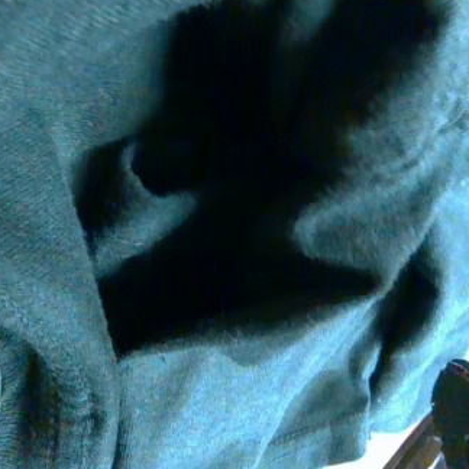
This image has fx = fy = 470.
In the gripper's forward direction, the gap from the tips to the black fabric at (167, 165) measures 2.1 cm.
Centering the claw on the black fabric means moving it 0.9 cm to the left and 3.7 cm up.
